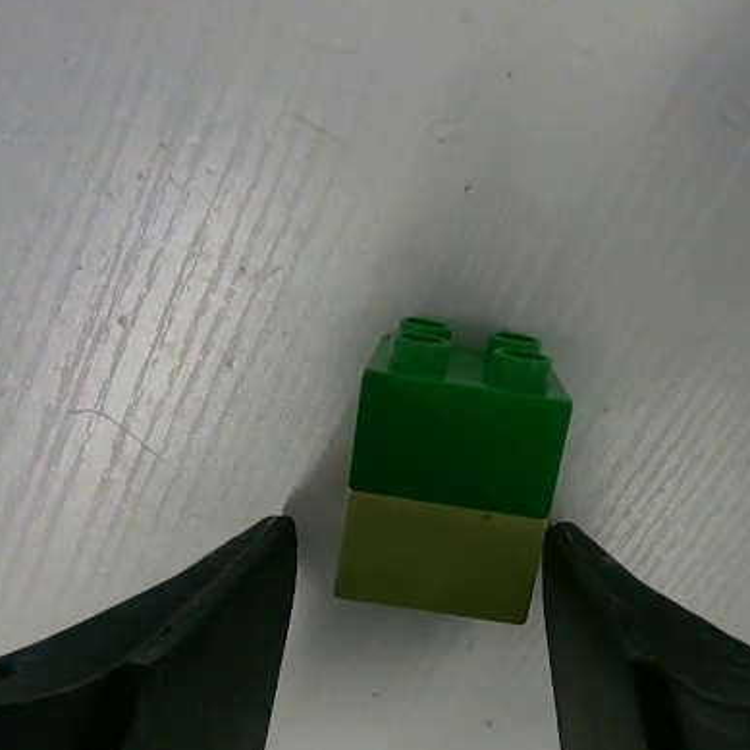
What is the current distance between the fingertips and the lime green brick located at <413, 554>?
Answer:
31 mm
